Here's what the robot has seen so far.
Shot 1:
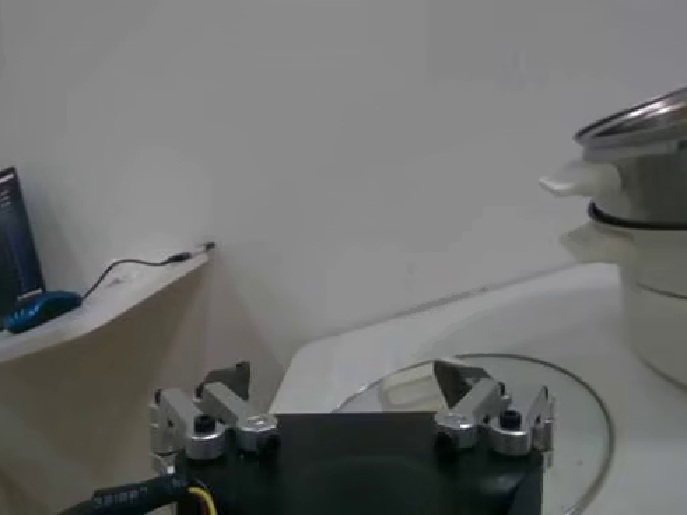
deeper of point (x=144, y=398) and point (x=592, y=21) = Point (x=144, y=398)
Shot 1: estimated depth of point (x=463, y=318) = 68.2 centimetres
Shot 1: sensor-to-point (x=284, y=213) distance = 76.0 centimetres
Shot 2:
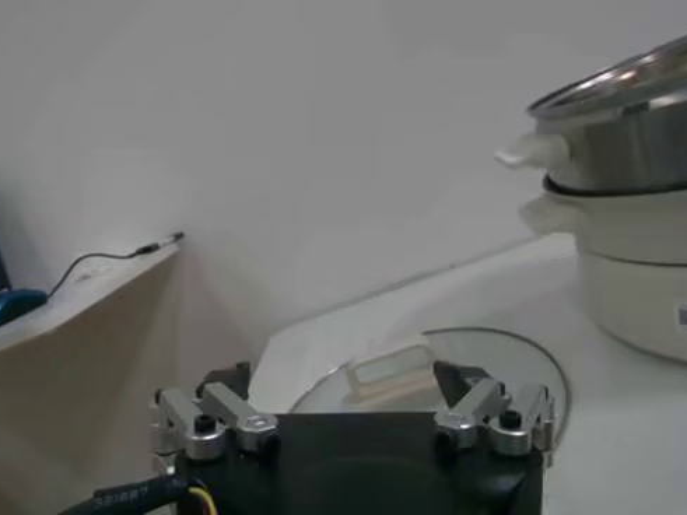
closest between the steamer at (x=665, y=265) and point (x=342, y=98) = The steamer at (x=665, y=265)
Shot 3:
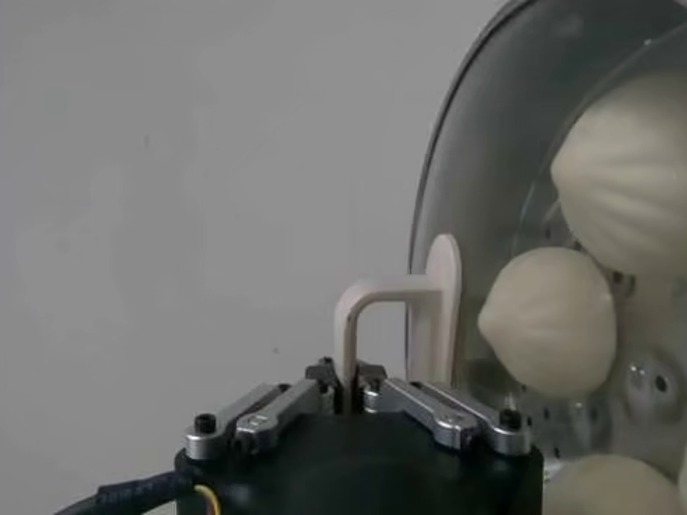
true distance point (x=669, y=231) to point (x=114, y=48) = 48.9 centimetres
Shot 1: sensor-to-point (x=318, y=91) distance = 70.5 centimetres
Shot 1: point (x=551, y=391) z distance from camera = 45.2 centimetres
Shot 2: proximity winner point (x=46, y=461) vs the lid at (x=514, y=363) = The lid at (x=514, y=363)
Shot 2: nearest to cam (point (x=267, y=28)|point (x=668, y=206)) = Point (x=668, y=206)
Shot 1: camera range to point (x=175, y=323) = 83.5 centimetres
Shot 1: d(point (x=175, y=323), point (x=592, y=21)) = 81.1 centimetres
